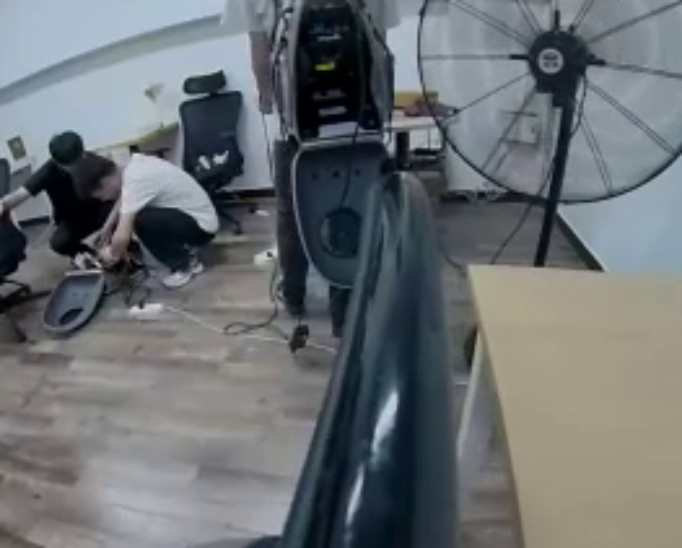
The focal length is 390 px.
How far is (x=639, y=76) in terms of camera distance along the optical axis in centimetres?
83.7

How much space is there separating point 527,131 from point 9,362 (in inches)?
101.58

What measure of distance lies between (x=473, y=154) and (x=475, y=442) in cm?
88.8

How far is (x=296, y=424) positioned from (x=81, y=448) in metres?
0.845

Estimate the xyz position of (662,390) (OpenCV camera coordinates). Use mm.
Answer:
(357, 111, 350)

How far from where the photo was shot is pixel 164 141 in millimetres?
3086

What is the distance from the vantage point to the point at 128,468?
1127mm

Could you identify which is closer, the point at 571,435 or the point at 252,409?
the point at 571,435

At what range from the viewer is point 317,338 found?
1690mm

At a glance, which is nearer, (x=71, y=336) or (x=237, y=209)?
(x=71, y=336)

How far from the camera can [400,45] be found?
2772 millimetres

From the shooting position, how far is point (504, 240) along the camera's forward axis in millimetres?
2454

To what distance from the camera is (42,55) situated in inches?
113.26

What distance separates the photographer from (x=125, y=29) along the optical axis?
2.779m

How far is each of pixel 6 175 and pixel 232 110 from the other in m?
1.681

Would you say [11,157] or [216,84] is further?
[11,157]

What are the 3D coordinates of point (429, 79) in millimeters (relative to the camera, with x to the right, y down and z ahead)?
(266, -599, 1170)
